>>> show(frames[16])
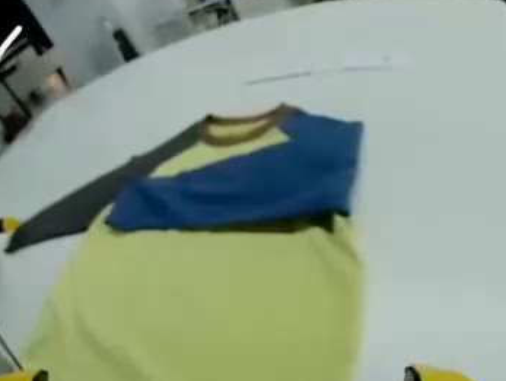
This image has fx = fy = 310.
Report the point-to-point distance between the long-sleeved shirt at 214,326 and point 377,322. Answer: approximately 126 millimetres
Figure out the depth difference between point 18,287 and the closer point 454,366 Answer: approximately 228 millimetres
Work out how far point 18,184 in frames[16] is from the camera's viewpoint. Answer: approximately 762 millimetres
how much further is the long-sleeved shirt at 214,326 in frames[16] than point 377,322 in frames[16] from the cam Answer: approximately 39 millimetres
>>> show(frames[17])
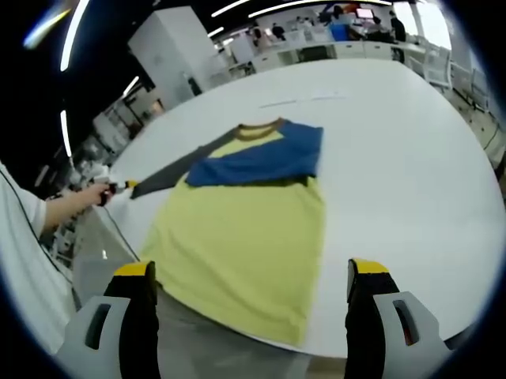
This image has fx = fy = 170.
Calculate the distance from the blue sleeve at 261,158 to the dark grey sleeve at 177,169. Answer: approximately 275 millimetres
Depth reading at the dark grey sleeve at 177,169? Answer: approximately 475 millimetres
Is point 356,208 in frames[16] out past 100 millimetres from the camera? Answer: yes
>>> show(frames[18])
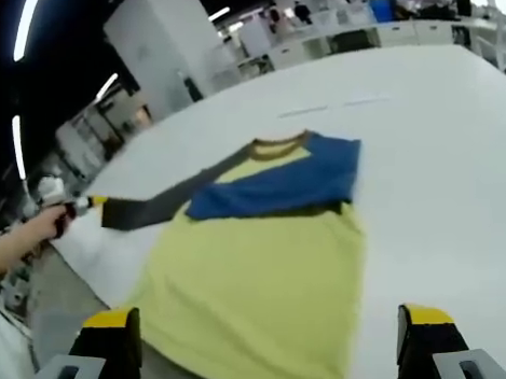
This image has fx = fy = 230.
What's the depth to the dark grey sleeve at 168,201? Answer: approximately 527 millimetres
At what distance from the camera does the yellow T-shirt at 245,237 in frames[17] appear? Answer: approximately 246 millimetres
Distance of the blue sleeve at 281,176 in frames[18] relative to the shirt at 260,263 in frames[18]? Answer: approximately 164 millimetres
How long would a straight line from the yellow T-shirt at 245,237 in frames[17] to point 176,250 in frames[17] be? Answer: approximately 146 millimetres
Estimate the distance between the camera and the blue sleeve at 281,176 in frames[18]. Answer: approximately 383 millimetres
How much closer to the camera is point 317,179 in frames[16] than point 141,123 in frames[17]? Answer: 4399 millimetres
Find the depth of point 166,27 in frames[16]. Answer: approximately 2734 millimetres
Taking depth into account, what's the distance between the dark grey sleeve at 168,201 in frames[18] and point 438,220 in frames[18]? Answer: approximately 529 millimetres
